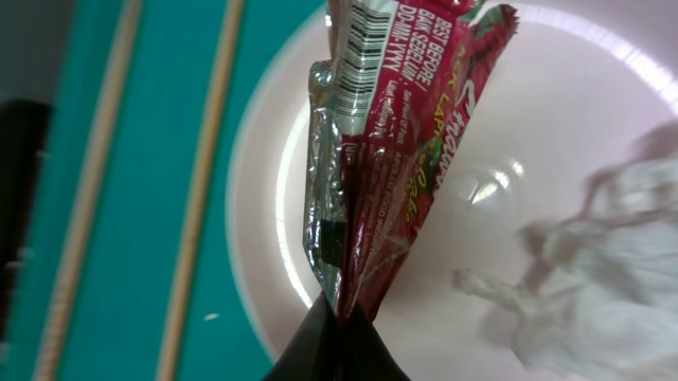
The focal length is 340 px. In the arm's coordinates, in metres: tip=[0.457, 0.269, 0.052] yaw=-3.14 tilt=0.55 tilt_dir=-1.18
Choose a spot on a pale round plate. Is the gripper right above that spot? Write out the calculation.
Pale round plate: pixel (577, 109)
Spot straight below the gripper: (361, 283)
Offset right in the image ≈ 0.078 m
Offset up in the image ≈ 0.066 m
Image right, in the arm's axes = (cos(yaw), sin(yaw)) = (cos(-3.14), sin(-3.14)) = (-1.000, -0.002)
Image up, in the arm's axes = (-sin(yaw), cos(yaw)) = (0.002, -1.000)
Move = offset right × image right + offset up × image up = 0.078 × (-1.000, -0.002) + 0.066 × (0.002, -1.000) = (-0.078, -0.066) m
Target = tip + move = (0.457, 0.269) + (-0.078, -0.066) = (0.379, 0.203) m
Length of the move = √((-0.078)² + (-0.066)²) = 0.102 m
Lined up (within 0.02 m)? 0.102 ≥ 0.02, so no
